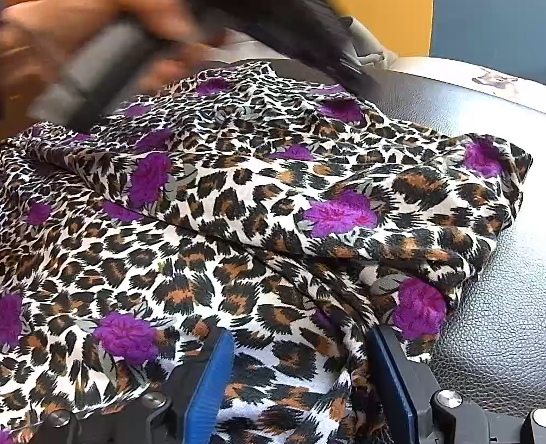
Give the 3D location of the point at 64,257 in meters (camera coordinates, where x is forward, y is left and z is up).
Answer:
(0.166, 0.122, -0.018)

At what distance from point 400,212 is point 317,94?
0.181 meters

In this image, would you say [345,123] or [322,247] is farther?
[345,123]

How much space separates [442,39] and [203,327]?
868mm

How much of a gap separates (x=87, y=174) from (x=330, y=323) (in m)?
0.203

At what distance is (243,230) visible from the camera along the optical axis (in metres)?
0.151

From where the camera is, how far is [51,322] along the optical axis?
0.427 ft

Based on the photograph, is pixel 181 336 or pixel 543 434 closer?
pixel 543 434

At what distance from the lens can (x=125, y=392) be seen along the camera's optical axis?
10.7 centimetres

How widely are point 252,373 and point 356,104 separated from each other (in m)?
0.213

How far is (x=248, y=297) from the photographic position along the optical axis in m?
0.133

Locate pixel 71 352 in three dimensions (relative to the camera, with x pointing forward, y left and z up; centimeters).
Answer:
(11.7, 8.8, -5.4)

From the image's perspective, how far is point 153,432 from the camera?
0.062 meters

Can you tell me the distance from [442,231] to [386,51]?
757 mm

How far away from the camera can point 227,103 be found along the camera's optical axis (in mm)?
288

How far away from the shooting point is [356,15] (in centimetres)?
73.9

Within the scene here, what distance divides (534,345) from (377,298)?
7.6 cm

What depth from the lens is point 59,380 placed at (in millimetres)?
109

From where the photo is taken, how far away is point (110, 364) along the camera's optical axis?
0.113 meters

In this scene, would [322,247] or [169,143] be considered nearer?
[322,247]

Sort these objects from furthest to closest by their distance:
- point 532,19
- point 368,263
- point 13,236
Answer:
point 532,19 → point 13,236 → point 368,263

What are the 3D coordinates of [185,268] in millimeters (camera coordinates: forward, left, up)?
(149, 40, -21)

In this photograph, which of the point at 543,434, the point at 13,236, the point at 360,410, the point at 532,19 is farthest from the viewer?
the point at 532,19
